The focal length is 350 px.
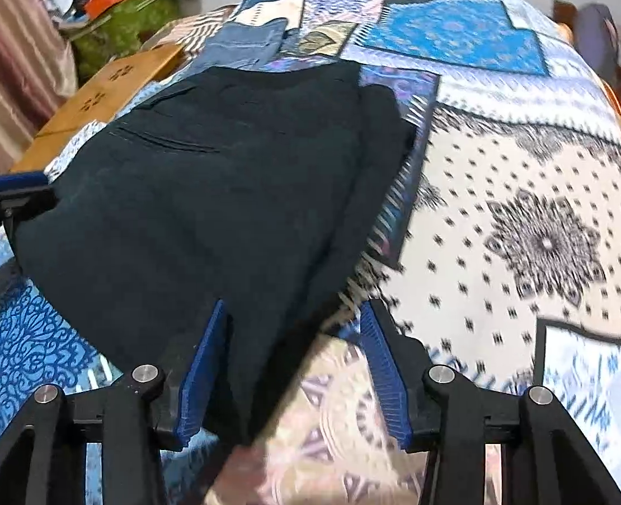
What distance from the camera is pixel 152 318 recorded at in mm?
124

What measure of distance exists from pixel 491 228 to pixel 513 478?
195mm

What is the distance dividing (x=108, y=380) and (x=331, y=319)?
107 mm

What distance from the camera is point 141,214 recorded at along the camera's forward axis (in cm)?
15.2

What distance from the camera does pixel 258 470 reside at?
0.11 meters

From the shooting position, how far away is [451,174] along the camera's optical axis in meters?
0.25

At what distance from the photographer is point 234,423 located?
0.11 metres

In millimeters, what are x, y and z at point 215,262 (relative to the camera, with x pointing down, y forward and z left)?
(4, 133, 37)

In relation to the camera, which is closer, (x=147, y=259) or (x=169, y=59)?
(x=147, y=259)

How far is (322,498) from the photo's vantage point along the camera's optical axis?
0.356 ft

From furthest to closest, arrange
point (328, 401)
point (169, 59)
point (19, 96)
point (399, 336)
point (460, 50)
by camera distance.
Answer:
1. point (19, 96)
2. point (169, 59)
3. point (460, 50)
4. point (328, 401)
5. point (399, 336)

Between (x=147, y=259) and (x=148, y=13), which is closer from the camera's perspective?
(x=147, y=259)

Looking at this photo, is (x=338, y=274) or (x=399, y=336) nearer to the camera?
(x=399, y=336)

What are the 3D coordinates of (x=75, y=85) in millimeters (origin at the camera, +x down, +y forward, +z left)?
(-814, 1289, 1176)

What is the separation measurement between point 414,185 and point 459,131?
0.348 feet

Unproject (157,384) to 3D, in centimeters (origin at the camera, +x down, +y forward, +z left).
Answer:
(3.2, 7.2, 3.5)

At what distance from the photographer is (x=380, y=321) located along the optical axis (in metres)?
0.10

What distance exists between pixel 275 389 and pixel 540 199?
24.1 cm

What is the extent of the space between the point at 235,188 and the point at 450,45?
40.4 centimetres

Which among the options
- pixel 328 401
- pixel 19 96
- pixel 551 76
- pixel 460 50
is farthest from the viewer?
pixel 19 96

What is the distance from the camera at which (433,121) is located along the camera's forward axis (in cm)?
29.4

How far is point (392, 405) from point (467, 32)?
1.677 ft

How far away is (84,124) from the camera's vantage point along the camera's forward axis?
60.7 cm
